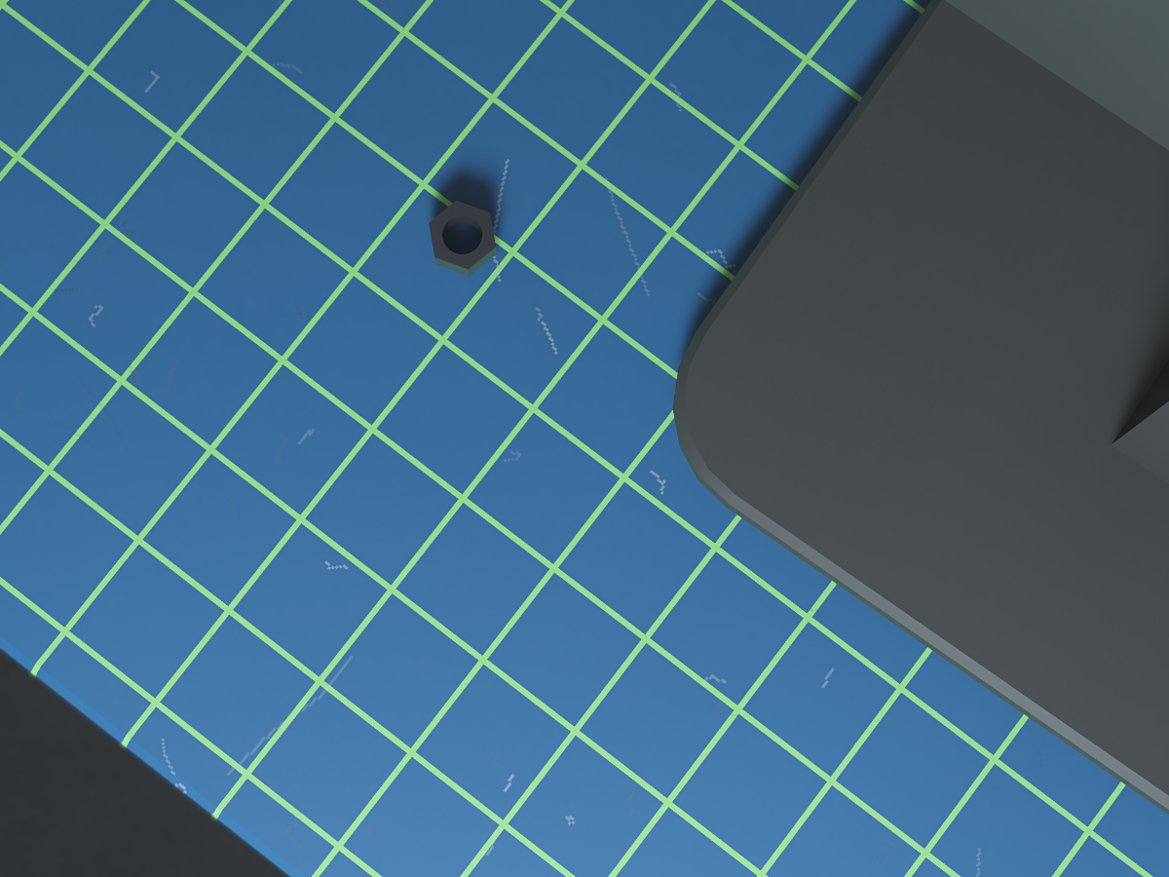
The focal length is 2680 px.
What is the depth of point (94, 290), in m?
0.558
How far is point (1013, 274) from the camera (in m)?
0.551
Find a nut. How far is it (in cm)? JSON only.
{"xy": [457, 217], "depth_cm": 55.6}
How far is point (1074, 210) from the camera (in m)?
0.553
